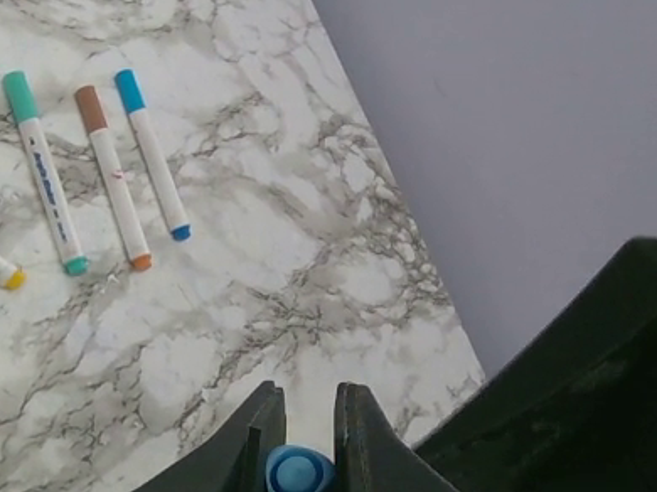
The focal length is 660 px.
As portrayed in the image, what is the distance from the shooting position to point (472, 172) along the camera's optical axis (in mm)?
723

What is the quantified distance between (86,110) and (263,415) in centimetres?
35.9

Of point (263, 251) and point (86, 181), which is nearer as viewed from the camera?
point (86, 181)

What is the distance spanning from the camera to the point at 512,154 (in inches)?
27.49

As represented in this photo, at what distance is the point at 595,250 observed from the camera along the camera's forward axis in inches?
26.29

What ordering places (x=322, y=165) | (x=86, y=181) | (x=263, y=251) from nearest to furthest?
1. (x=86, y=181)
2. (x=263, y=251)
3. (x=322, y=165)

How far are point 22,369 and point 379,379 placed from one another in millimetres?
309

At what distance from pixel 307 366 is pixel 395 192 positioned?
284 mm

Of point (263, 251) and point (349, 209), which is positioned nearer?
point (263, 251)

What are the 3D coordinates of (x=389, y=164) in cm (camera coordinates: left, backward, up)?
(-7.0, -76.3, 9.1)

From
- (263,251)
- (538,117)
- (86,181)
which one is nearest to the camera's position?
(86,181)

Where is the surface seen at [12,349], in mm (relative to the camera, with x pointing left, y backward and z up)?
(159, -331, -52)

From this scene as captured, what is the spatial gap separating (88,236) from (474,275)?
1.510 feet

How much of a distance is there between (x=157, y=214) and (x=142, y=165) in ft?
0.117

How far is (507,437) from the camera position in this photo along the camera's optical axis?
0.169 m

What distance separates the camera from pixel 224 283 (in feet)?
1.533

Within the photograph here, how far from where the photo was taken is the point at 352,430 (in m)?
0.107

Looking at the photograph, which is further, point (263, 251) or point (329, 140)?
point (329, 140)

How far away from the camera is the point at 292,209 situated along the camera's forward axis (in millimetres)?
564

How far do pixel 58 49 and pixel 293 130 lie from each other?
228 mm

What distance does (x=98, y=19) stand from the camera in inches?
18.84

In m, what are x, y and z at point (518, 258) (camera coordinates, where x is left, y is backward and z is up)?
(-0.205, -0.711, -0.014)

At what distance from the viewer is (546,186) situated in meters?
0.686
